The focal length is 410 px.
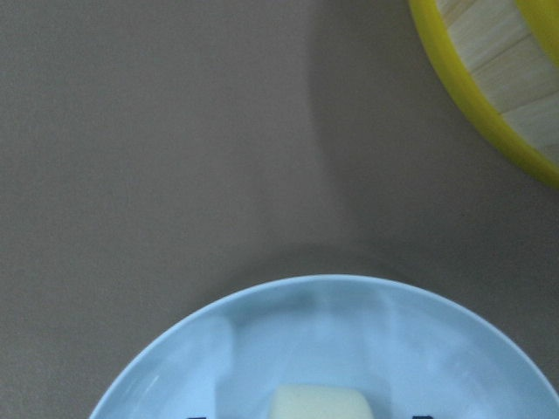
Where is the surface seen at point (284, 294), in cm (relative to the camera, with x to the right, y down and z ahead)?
(0.2, 2.9, 14.1)

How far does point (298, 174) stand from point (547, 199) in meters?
0.10

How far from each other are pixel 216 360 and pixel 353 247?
67mm

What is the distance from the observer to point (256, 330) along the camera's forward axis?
15.0 centimetres

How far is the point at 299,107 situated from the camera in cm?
15.6

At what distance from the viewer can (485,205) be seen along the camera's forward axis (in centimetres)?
15.9

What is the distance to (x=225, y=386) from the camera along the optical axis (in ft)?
0.50

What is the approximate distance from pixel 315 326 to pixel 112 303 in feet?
0.26

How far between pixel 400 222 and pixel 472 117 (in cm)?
4.7

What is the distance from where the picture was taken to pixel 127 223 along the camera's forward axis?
0.15 m

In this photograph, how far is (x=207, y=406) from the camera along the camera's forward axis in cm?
15.3

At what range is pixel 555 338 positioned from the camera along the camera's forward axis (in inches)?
6.34

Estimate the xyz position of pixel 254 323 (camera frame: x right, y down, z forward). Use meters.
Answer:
(-0.009, 0.041, 0.149)

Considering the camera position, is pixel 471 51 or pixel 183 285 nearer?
pixel 471 51

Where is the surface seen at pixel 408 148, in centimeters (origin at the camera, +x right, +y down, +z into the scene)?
(5.0, -2.4, 15.8)

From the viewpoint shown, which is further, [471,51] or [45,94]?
[45,94]

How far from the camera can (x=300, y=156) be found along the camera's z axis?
157mm

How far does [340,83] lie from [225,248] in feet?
0.26

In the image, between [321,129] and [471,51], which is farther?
[321,129]

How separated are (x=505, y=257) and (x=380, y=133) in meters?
0.07

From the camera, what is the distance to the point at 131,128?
15.5 centimetres
